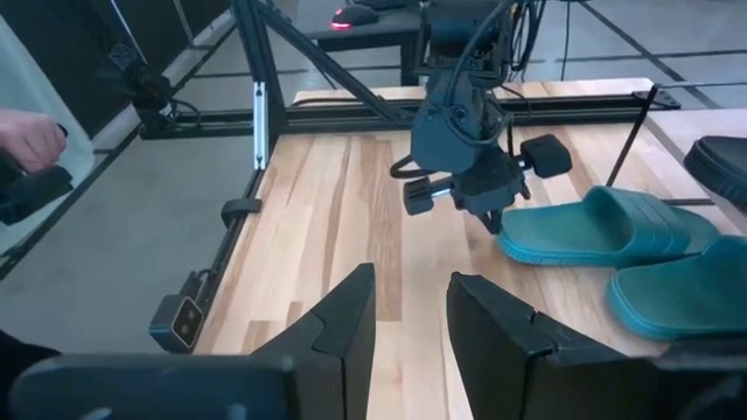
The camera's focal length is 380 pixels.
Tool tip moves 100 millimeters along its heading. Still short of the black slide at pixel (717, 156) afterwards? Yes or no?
yes
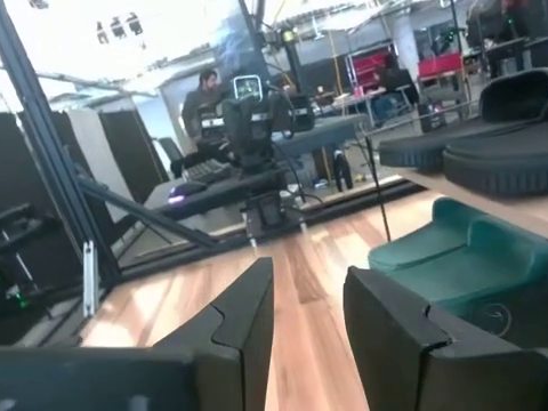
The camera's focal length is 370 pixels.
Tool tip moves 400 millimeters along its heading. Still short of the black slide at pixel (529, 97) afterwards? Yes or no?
no
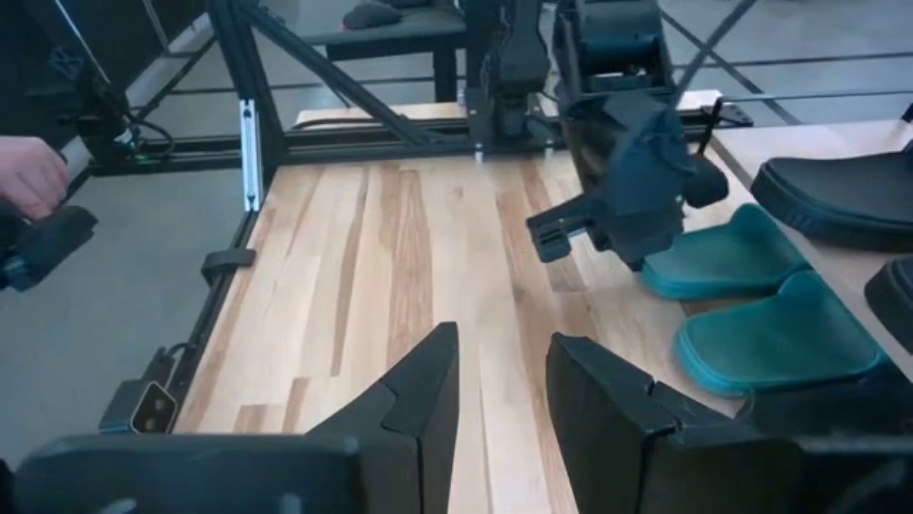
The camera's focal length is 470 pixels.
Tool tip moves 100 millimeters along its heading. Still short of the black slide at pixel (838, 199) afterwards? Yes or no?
yes
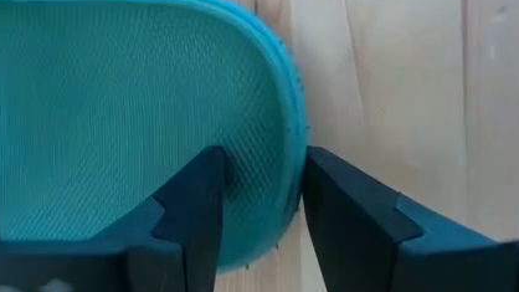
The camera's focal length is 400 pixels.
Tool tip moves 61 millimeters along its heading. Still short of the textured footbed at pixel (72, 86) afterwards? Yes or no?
no
